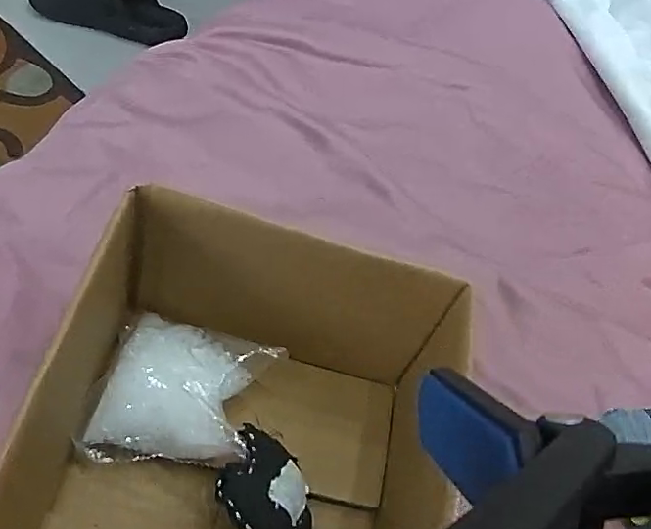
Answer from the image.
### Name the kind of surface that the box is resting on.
A wrinkled pink cloth

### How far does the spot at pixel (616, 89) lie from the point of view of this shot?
0.581 m

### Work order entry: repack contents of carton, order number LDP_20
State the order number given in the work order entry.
LDP_20

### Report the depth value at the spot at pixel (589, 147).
0.539 m

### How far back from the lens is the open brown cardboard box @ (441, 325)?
0.320 m

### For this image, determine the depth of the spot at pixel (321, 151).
0.455 m

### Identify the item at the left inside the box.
It is a clear plastic bag filled with something white.

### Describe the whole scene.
An open cardboard box sits on a wrinkled pink cloth, holding a clear plastic bag of white material and a black and white item with pale stitching. A blue and black gripper reaches in from the lower right. A dark object and part of a patterned brown and orange surface show at the upper left.

